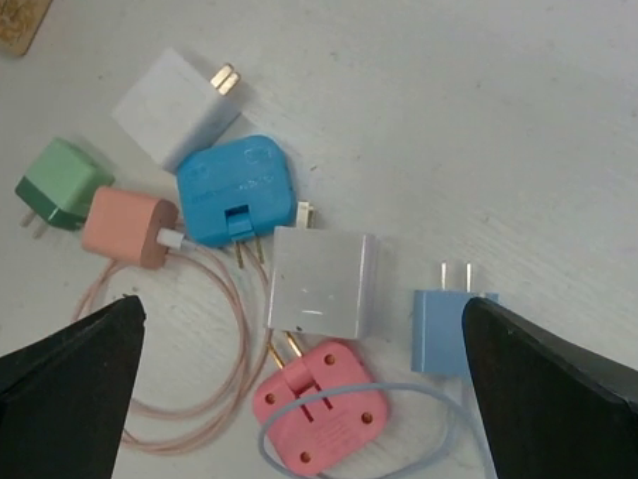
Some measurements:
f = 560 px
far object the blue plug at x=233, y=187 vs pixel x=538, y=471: the blue plug at x=233, y=187
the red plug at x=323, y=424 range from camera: 12 inches
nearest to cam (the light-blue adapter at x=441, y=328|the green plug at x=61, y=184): the light-blue adapter
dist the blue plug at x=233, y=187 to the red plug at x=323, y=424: 6 inches
